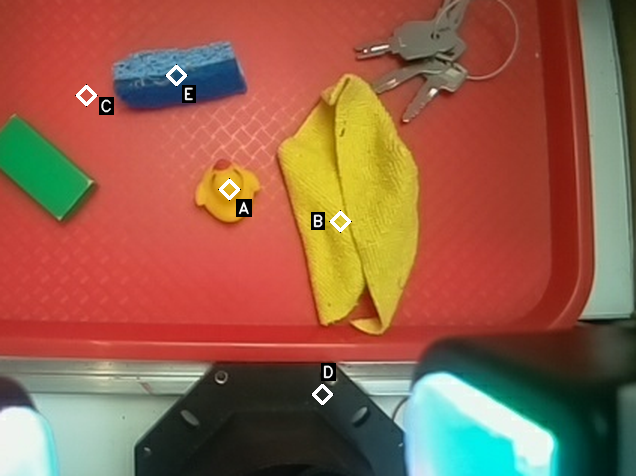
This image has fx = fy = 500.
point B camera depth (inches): 10.8
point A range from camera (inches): 10.6
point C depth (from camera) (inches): 10.9
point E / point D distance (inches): 7.5
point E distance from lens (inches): 10.3
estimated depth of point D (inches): 10.8
